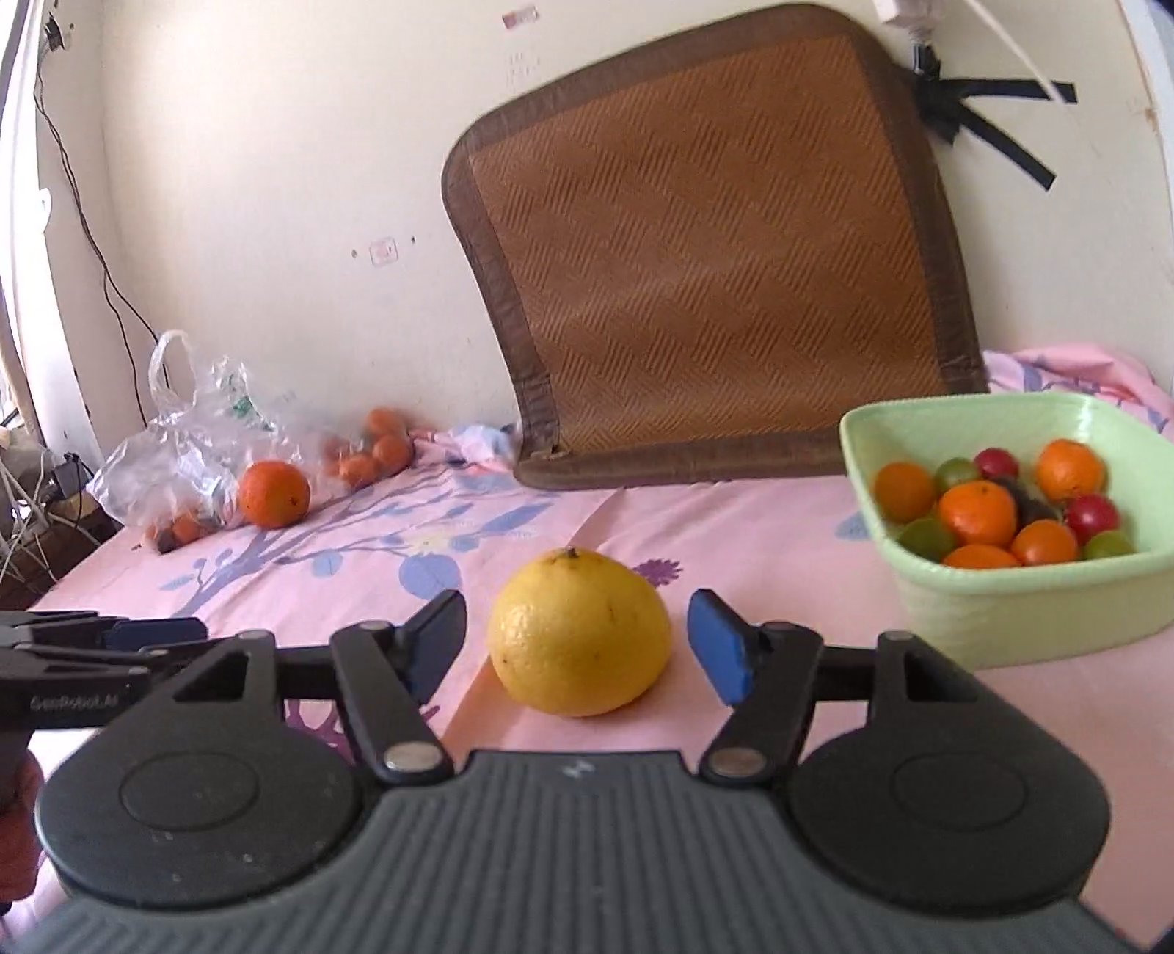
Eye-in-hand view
**Question:** Before I pick it up, is the yellow citrus near 580,632 wider than 3.1 centimetres? (yes/no)
**Answer:** Yes.

**Question:** How far is the pale green fruit tub near 1028,617 to the yellow citrus near 580,632?
**Answer:** The distance is about 15 centimetres.

**Question:** How far is the yellow citrus near 580,632 from where the picture was taken?
**Answer:** Depth: 17 centimetres.

